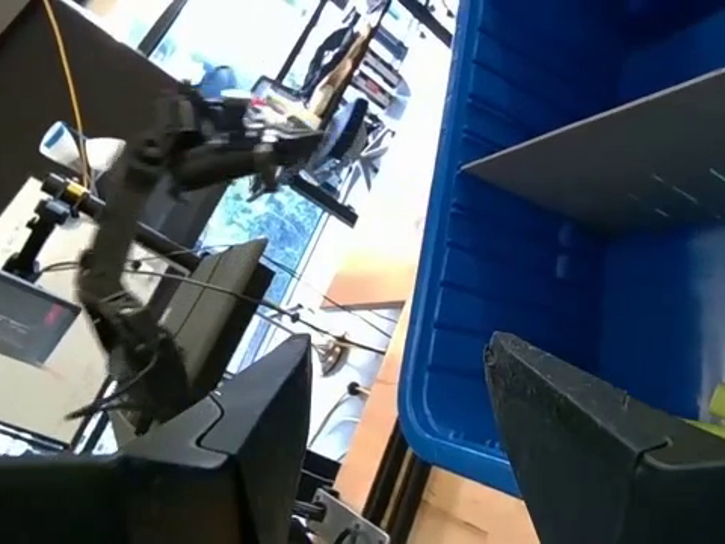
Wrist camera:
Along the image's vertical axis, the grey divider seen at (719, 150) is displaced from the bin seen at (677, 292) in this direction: up.
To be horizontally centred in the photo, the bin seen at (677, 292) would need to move left.
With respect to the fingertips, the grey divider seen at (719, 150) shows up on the right side of the frame.
